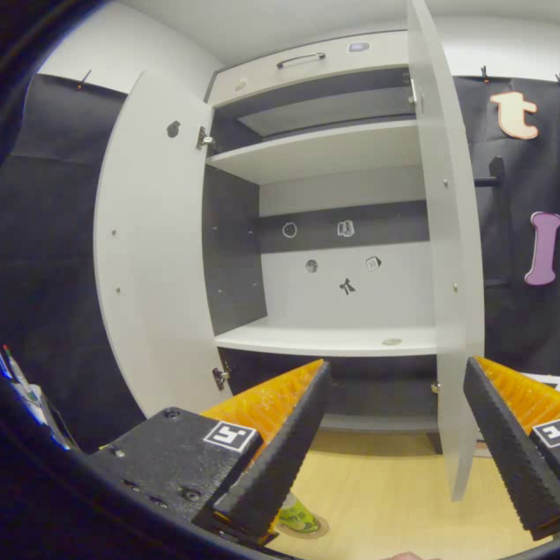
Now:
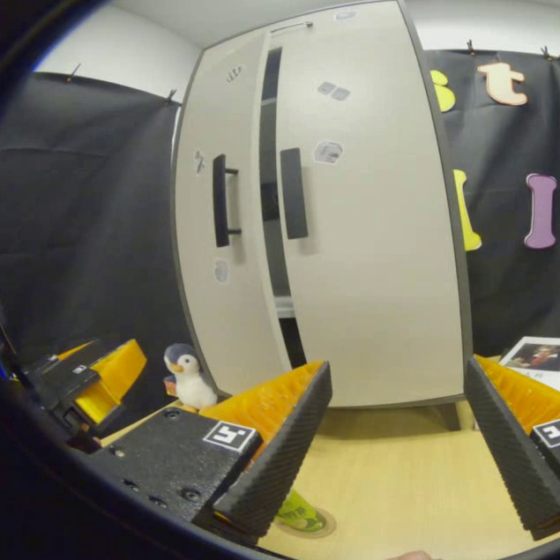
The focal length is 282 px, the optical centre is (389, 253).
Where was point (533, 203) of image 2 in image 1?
[537, 241]
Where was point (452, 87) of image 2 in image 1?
[464, 118]
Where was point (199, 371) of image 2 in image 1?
hidden
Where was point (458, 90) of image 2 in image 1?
[469, 121]
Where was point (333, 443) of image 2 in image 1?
[329, 458]
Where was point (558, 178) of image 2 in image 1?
out of view
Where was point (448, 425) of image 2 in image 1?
[434, 449]
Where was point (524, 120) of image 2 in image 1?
[533, 154]
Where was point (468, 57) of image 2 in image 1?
[482, 85]
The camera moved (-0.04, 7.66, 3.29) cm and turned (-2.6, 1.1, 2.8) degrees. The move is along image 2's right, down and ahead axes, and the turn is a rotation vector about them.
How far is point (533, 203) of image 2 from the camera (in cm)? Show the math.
Same point in image 1: (537, 241)
Lens distortion: too large to triangulate
Depth by eye: about 84.4 cm
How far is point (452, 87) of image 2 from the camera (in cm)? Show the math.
Same point in image 1: (464, 118)
Lens distortion: too large to triangulate
Depth by eye: about 89.3 cm
